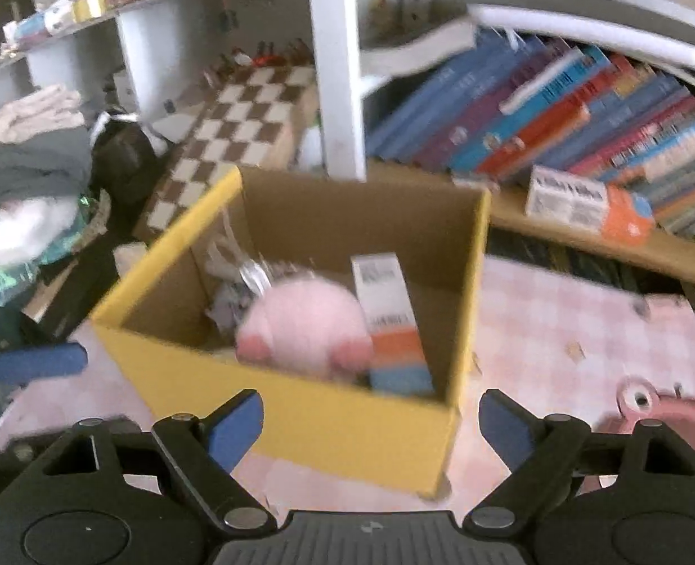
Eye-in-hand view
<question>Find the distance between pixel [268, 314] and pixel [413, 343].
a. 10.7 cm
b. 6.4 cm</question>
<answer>a.</answer>
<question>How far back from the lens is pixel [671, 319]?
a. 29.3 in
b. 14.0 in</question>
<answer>b.</answer>
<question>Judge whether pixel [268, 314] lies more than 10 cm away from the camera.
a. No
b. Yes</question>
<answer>b.</answer>
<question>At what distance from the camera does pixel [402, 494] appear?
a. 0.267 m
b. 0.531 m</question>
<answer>a.</answer>
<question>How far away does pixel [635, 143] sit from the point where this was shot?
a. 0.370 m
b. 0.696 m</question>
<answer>a.</answer>
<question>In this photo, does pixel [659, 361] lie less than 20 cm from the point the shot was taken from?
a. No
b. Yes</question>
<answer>a.</answer>
